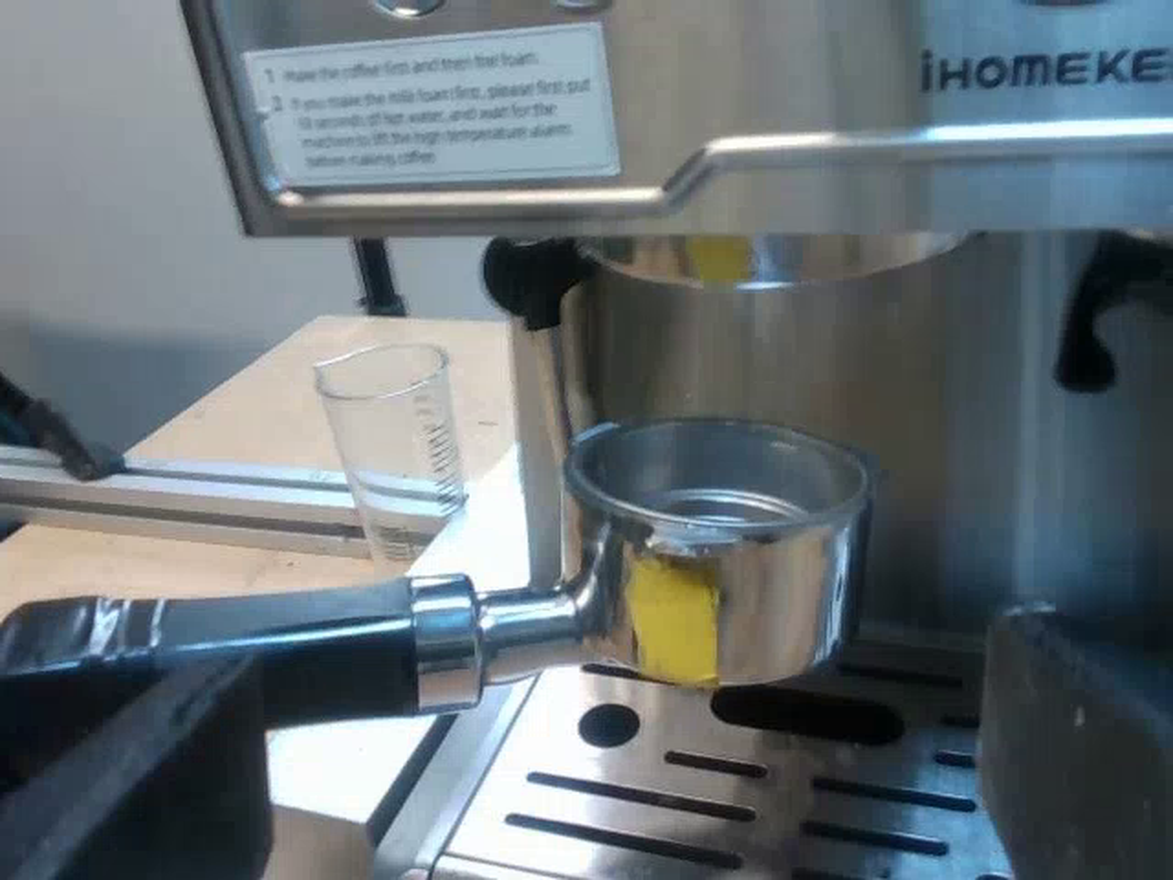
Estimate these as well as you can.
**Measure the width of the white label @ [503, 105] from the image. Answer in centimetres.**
2.5 centimetres

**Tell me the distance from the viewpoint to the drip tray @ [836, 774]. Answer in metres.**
0.311 metres

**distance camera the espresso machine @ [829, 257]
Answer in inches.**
8.4 inches

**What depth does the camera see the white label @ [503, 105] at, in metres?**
0.197 metres

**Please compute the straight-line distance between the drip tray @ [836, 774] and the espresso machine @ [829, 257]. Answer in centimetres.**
16.0 centimetres

